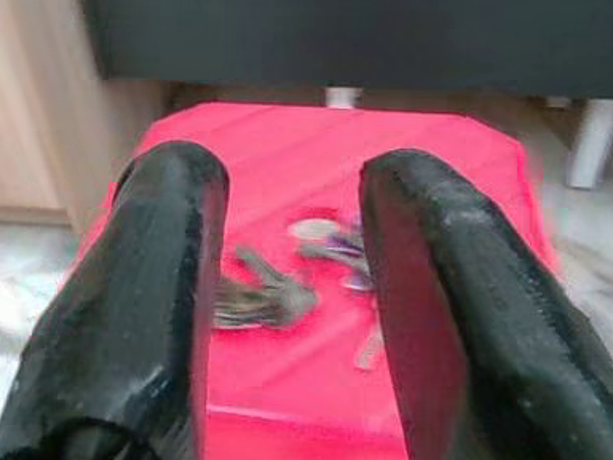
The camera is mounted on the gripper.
(1) Say how far the spot at (x=276, y=61) is from the spot at (x=32, y=253). [m] Digits only.
Solution: 0.484
(2) what depth is the spot at (x=253, y=144) at
[m] Digits only.
Solution: 0.440
(3) Please tell me the depth of the spot at (x=372, y=200) as seen from the camera. [m] Digits only.
Solution: 0.097
(4) Find out if the spot at (x=32, y=253) is farther than 0.6m from the camera
Return a boolean.
Solution: True
(5) How far into the scene is the spot at (x=610, y=211), counting from the camera in m? Digits only.
Solution: 1.055
